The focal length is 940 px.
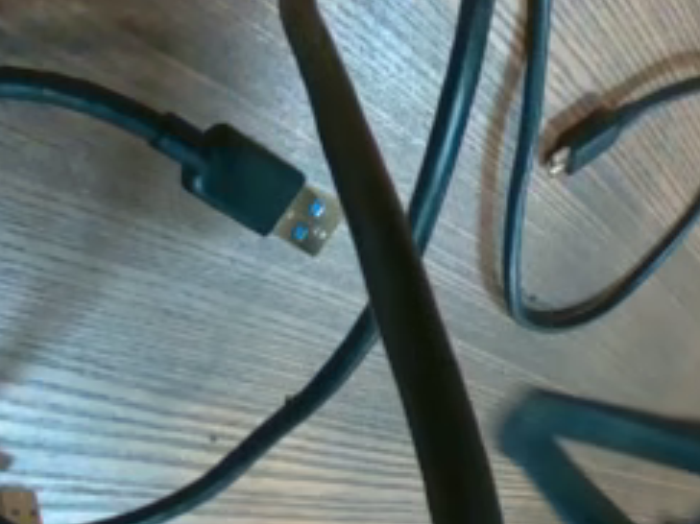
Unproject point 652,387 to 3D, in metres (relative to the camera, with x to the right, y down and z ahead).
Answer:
(0.161, 0.066, 0.476)

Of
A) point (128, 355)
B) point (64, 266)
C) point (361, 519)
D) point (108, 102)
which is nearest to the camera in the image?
point (108, 102)

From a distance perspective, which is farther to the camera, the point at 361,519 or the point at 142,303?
the point at 361,519

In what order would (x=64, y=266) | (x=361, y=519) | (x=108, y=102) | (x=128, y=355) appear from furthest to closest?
(x=361, y=519) → (x=128, y=355) → (x=64, y=266) → (x=108, y=102)

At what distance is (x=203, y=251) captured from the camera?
0.233 metres

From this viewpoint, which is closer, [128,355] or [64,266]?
[64,266]

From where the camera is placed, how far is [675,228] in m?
0.377

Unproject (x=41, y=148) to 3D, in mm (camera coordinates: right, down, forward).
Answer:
(-58, -21, 193)

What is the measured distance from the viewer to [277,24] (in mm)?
206

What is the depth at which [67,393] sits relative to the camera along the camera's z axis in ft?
0.773

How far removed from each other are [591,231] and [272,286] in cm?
13.7

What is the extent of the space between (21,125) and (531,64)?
5.26 inches

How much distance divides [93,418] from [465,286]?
12.5 centimetres

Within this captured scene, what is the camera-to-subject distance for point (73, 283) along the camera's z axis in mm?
217

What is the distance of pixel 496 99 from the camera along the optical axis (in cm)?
26.1

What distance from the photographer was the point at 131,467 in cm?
26.5

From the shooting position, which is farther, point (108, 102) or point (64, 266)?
point (64, 266)

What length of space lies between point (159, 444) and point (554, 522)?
0.311m

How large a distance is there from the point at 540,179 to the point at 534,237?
0.026 meters

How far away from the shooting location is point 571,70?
0.895 ft

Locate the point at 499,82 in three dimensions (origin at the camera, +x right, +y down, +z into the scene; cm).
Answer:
(4.2, -4.9, 25.8)

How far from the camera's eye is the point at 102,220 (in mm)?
211

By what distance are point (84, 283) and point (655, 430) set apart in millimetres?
131
